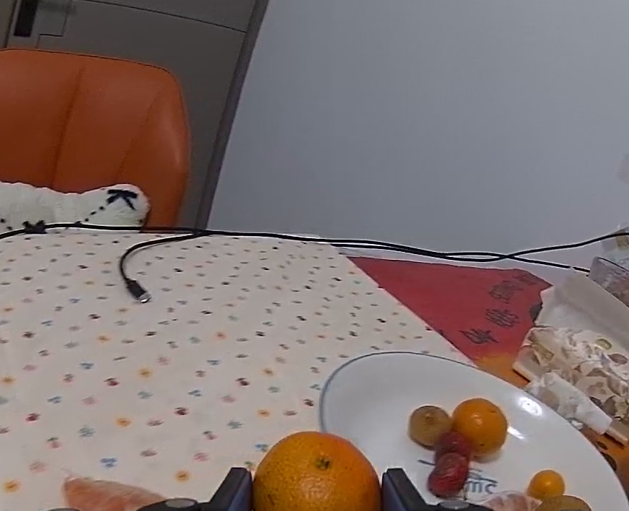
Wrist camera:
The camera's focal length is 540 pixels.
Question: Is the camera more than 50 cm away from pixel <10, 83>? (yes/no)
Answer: yes

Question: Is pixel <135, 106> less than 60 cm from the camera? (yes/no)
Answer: no

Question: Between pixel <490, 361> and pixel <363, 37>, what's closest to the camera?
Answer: pixel <490, 361>

